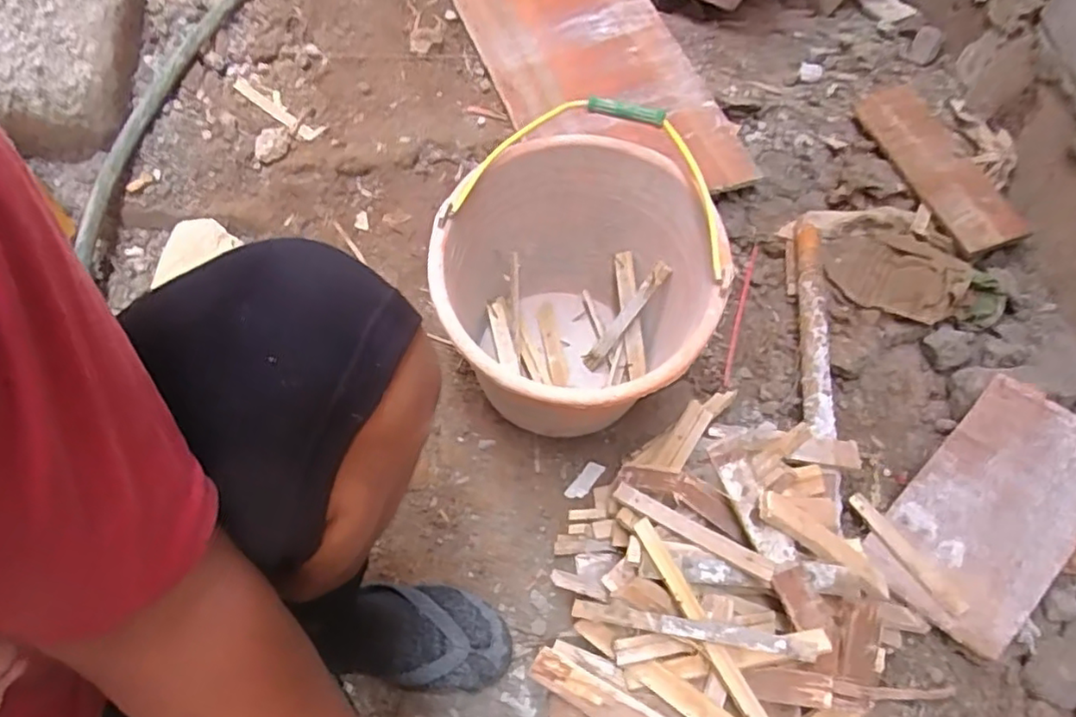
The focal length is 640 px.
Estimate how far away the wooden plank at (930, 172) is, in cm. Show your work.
Endpoints: (875, 90), (1001, 247)
True size: about 29.8 cm
Size in the image = sqrt((1001 - 875)^2 + (247 - 90)^2) = 201 px
Depth = focal length * true size / size in the image = 640 * 29.8 / 201 = 94.9 cm
